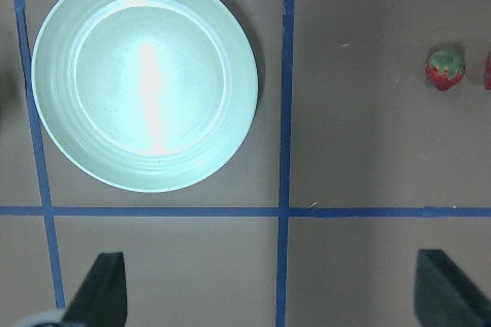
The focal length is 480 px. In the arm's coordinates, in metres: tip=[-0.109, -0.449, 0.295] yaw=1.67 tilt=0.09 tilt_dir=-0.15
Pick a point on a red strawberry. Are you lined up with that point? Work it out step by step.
Red strawberry: at (446, 66)
Where the gripper would land: (262, 90)
Offset right in the picture ≈ 0.153 m
Offset up in the picture ≈ 0.025 m
Picture right, in the arm's axes = (cos(yaw), sin(yaw)) = (cos(1.67), sin(1.67)) = (-0.099, 0.995)
Picture up, in the arm's axes = (-sin(yaw), cos(yaw)) = (-0.995, -0.099)
Move = offset right · picture right + offset up · picture up = 0.153 · (-0.099, 0.995) + 0.025 · (-0.995, -0.099) = (-0.040, 0.150) m
New position = tip + move = (-0.109, -0.449) + (-0.040, 0.150) = (-0.149, -0.299) m
Length of the move = √((-0.040)² + 0.150²) = 0.155 m
Lined up (within 0.02 m)? 0.155 ≥ 0.02, so no
